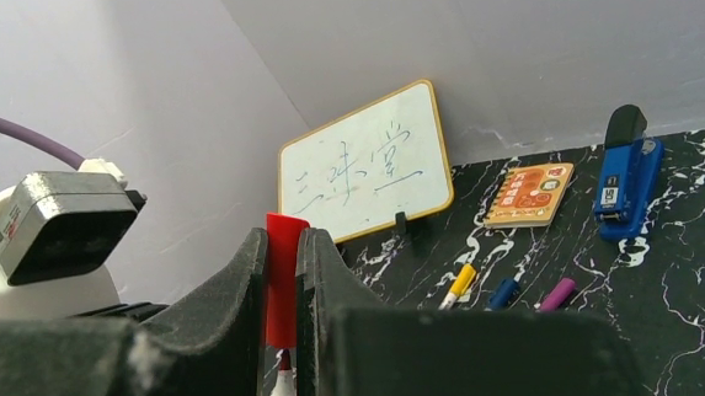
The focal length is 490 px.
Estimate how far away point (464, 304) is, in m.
0.492
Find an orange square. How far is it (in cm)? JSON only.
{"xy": [529, 193], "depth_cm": 56.1}
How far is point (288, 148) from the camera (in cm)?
84.7
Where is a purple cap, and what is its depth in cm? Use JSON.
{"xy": [556, 294], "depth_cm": 42.1}
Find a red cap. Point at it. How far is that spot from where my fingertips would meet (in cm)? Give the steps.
Where the fingertips would meet: at (288, 237), depth ~ 14.9 cm
Red cap: at (279, 308), depth ~ 14.5 cm
Forward = object depth - fingertip depth = 14.5 - 14.9 = -0.4 cm
Right of the fingertips ~ -0.2 cm
Down from the fingertips ~ 2.1 cm
Distance = sqrt(forward**2 + right**2 + down**2) = sqrt((-0.4)**2 + (-0.2)**2 + 2.1**2) = 2.1 cm
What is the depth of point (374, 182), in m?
0.702
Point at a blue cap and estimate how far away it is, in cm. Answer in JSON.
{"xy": [503, 292], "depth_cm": 45.9}
